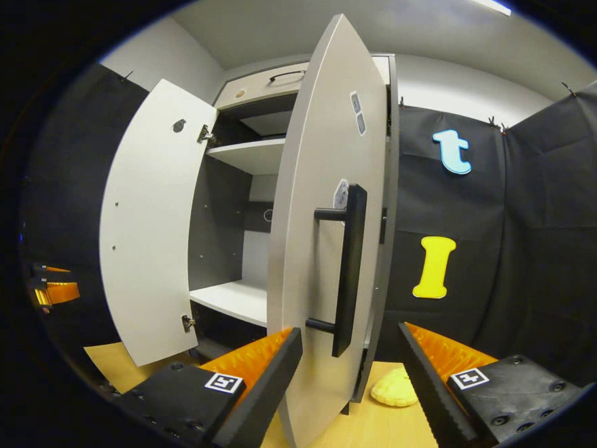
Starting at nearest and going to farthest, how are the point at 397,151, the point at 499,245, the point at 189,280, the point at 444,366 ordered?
the point at 444,366 → the point at 397,151 → the point at 189,280 → the point at 499,245

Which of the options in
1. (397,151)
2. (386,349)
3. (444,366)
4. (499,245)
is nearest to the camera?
(444,366)

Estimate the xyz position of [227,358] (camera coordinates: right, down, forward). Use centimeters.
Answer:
(-4.4, 8.2, 9.4)

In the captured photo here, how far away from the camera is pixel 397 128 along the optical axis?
347 mm

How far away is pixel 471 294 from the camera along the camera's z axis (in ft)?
2.332

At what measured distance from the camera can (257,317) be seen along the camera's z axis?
1.496 ft

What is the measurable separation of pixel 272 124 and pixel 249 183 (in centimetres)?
25.8

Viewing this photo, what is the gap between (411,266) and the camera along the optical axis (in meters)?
0.834

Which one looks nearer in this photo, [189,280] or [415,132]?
[189,280]

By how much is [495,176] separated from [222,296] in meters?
1.275

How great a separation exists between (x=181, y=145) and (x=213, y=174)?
16.3cm

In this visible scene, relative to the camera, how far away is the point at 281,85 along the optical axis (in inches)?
18.70

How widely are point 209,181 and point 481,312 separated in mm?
1280

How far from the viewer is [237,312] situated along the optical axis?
0.467 m

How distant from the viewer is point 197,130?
1.681ft

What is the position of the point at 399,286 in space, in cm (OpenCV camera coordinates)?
(43.5, 31.6, 84.6)

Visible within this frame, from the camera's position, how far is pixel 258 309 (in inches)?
19.89

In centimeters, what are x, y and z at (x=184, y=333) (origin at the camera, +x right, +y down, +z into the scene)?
(-35.5, 34.6, 49.7)

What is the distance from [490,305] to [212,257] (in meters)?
1.194

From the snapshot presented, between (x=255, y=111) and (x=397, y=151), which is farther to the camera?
(x=255, y=111)

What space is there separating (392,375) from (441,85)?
68.59 inches

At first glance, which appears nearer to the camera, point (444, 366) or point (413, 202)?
point (444, 366)

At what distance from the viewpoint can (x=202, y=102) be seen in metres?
0.495
